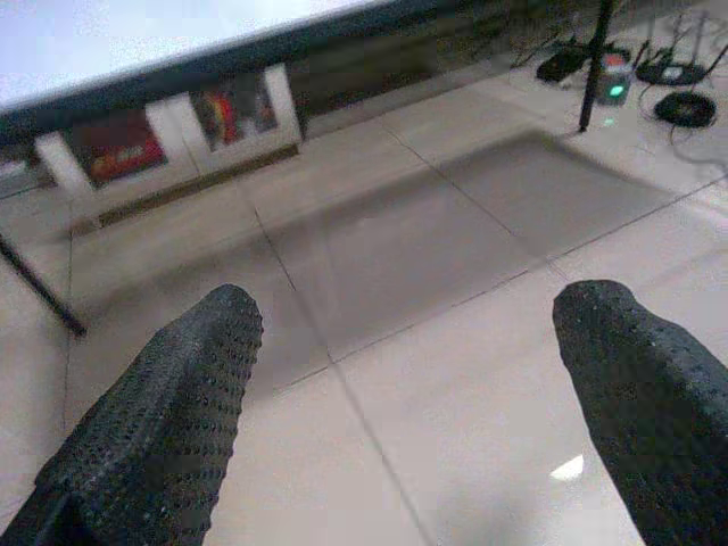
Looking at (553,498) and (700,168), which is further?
(700,168)

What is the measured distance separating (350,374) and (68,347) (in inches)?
26.30

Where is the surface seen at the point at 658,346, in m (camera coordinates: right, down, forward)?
(0.044, 0.011, 0.069)

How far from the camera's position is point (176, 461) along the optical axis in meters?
0.064

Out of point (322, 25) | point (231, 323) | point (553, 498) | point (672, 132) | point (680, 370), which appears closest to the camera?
point (680, 370)

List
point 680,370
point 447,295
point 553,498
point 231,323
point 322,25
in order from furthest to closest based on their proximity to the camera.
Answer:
point 447,295 → point 553,498 → point 322,25 → point 231,323 → point 680,370

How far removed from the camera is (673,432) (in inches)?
2.44

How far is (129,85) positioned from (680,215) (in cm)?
118.4

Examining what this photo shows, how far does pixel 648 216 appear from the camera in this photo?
1.085 m

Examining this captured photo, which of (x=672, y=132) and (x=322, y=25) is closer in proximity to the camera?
(x=322, y=25)

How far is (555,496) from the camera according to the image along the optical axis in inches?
27.60

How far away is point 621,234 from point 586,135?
0.432 metres

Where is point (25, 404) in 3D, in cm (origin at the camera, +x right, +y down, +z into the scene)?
(-70.8, 27.4, 96.5)

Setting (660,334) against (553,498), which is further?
(553,498)

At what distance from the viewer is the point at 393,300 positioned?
3.342 ft

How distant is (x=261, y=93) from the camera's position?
1.339m

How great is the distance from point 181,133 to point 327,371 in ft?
2.673

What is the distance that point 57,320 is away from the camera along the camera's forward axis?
1.126 m

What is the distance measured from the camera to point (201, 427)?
0.234 ft

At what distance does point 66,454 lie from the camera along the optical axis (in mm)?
58

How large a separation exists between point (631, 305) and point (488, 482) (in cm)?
74.3

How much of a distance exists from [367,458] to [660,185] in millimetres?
985

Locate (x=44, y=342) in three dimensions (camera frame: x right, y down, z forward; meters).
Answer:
(-0.749, 0.163, 1.081)
